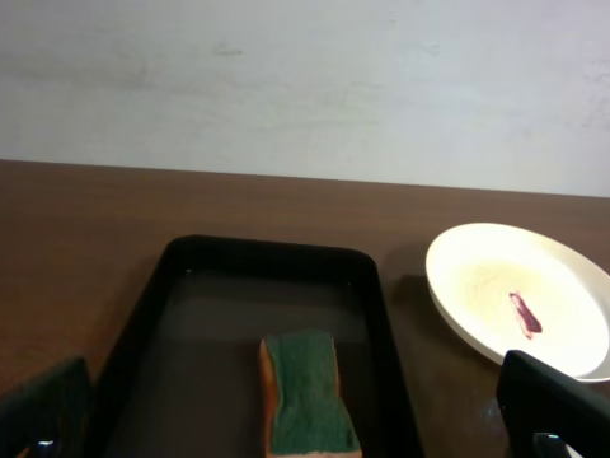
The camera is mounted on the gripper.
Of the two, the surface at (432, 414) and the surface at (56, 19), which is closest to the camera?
The surface at (432, 414)
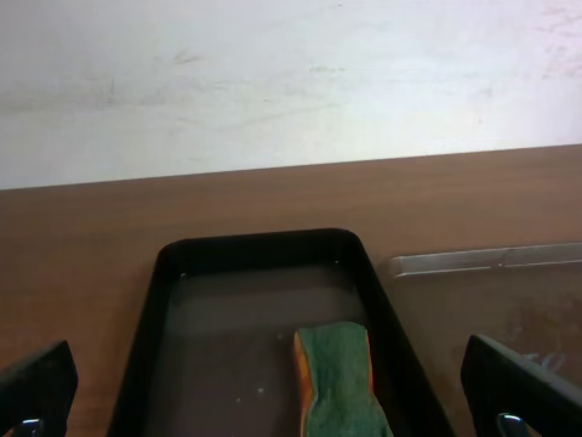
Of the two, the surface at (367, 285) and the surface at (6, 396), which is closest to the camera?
The surface at (6, 396)
